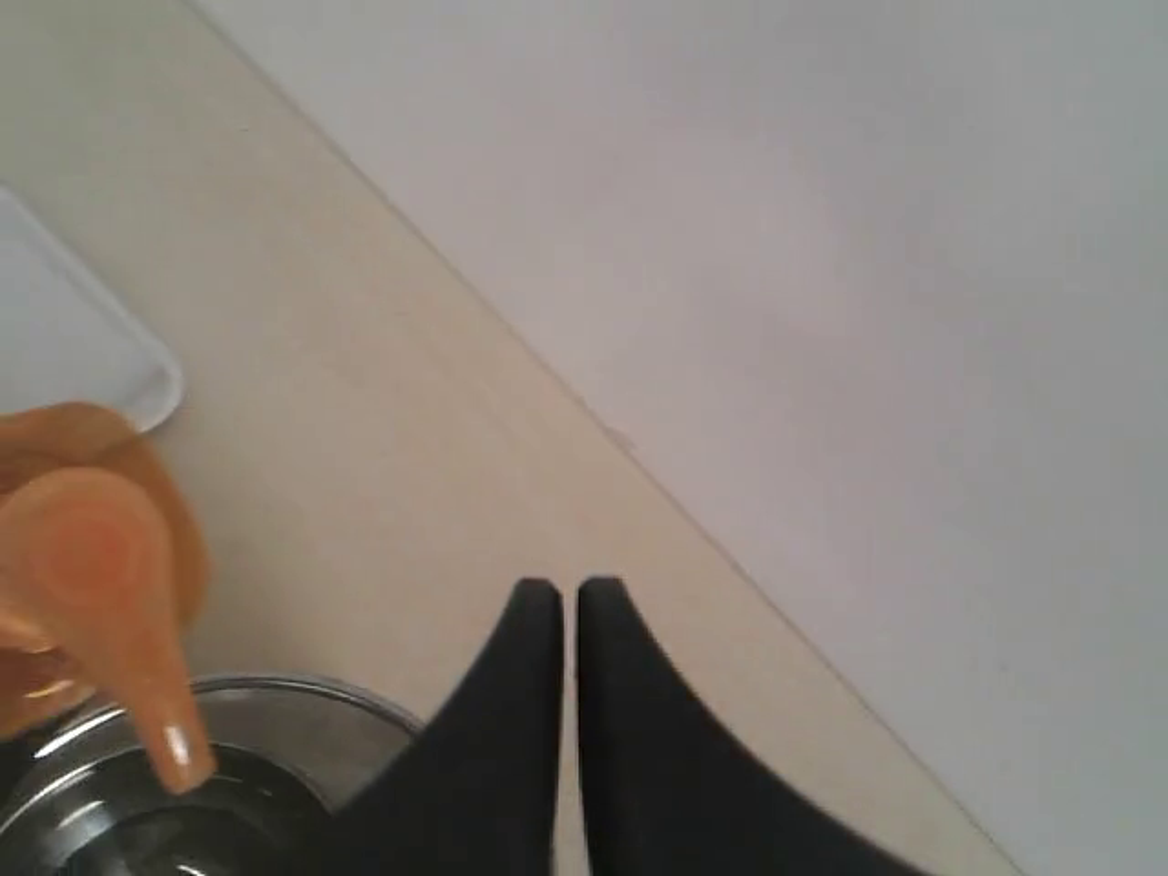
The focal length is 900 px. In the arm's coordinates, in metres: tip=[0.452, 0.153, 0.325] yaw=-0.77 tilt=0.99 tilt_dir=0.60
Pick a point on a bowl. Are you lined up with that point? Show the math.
Bowl: at (292, 703)
Spot straight below the gripper: below the image
Error right in the image: about -0.031 m
Error up in the image: about 0.062 m
Image right, in the arm's axes = (cos(yaw), sin(yaw)) = (cos(-0.77), sin(-0.77)) = (0.718, -0.696)
Image up, in the arm's axes = (-sin(yaw), cos(yaw)) = (0.696, 0.718)
Move = error right * image right + error up * image up = -0.031 * (0.718, -0.696) + 0.062 * (0.696, 0.718) = (0.021, 0.066) m
New position = tip + move = (0.452, 0.153) + (0.021, 0.066) = (0.473, 0.219) m
Length of the move = sqrt(0.021^2 + 0.066^2) = 0.069 m
Lined up (within 0.02 m)? 0.069 >= 0.02, so no
